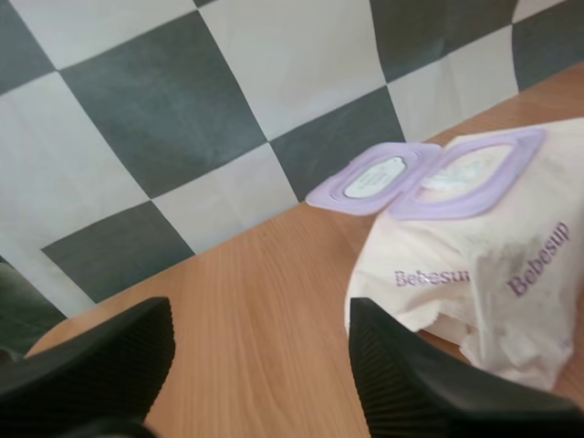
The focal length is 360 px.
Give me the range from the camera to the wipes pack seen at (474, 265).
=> around 165 millimetres
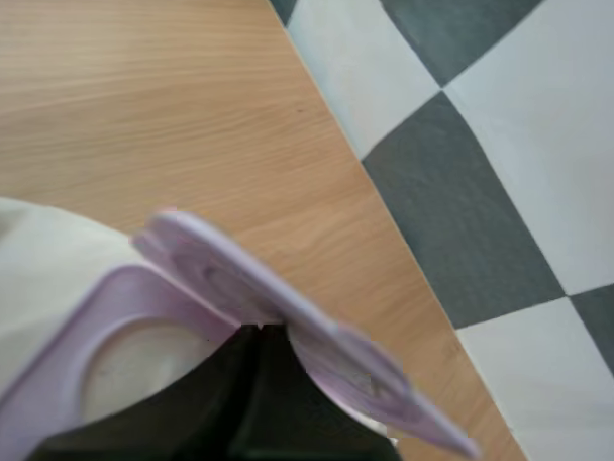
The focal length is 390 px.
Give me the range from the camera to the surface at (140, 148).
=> around 252 millimetres
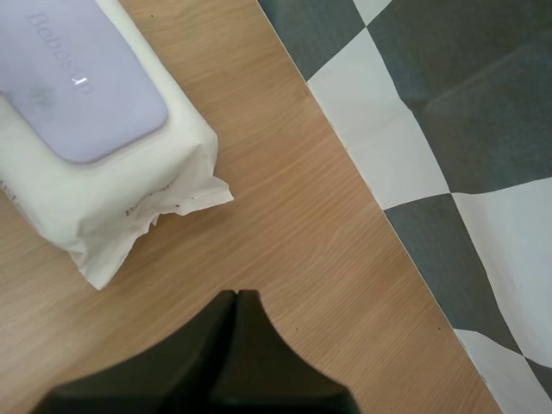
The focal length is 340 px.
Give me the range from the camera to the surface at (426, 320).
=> around 356 millimetres
